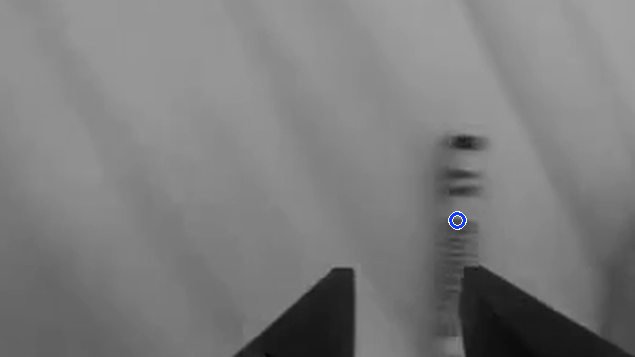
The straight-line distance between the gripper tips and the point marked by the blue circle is 0.052 m.
